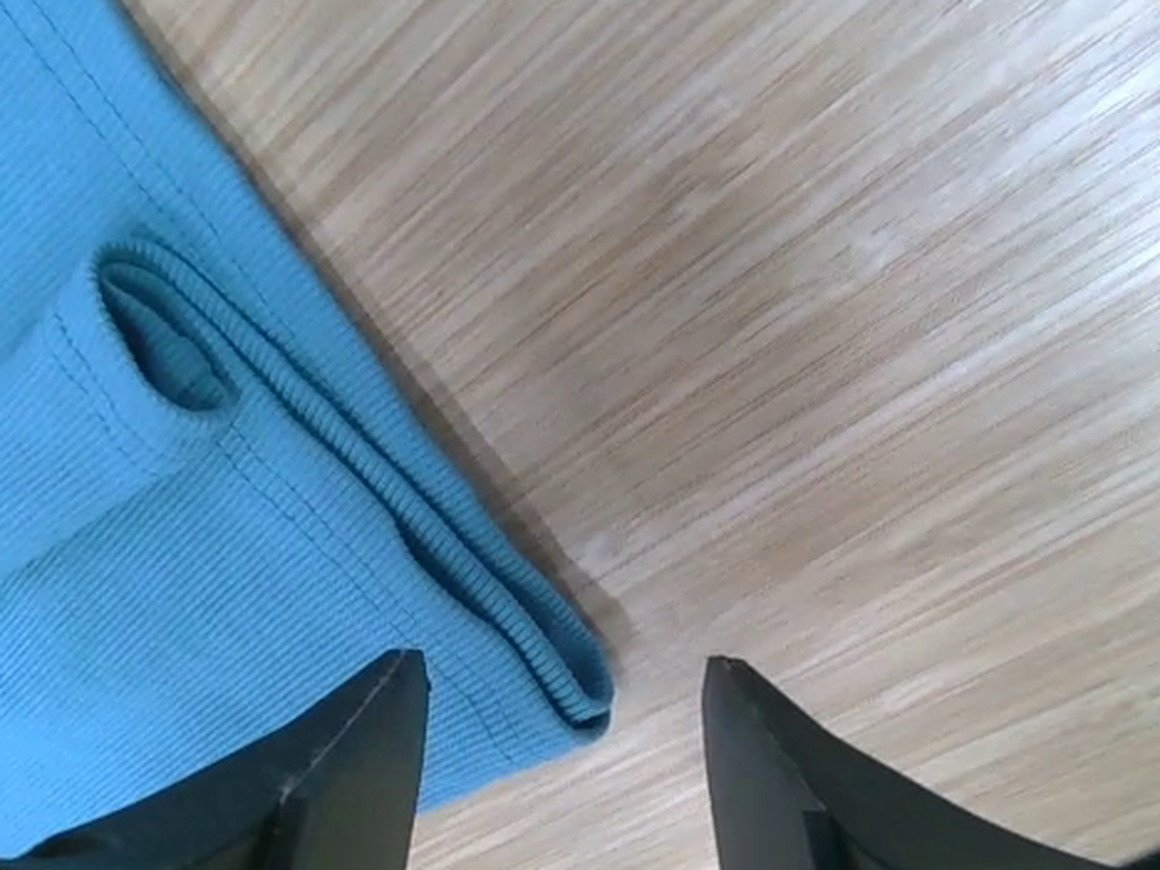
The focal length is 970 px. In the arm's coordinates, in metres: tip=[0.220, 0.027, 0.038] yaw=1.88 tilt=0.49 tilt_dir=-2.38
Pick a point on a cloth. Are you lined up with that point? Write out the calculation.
Cloth: pixel (117, 499)
Going straight down, the gripper lands at: (596, 595)
Offset right in the image ≈ -0.085 m
Offset up in the image ≈ 0.016 m
Image right, in the arm's axes = (cos(yaw), sin(yaw)) = (cos(1.88), sin(1.88)) = (-0.304, 0.953)
Image up, in the arm's axes = (-sin(yaw), cos(yaw)) = (-0.953, -0.304)
Move = offset right × image right + offset up × image up = -0.085 × (-0.304, 0.953) + 0.016 × (-0.953, -0.304) = (0.011, -0.086) m
Goal = tip + move = (0.220, 0.027) + (0.011, -0.086) = (0.231, -0.059) m
Distance to move = √(0.011² + (-0.086)²) = 0.087 m
Lined up (within 0.02 m)? 0.087 ≥ 0.02, so no
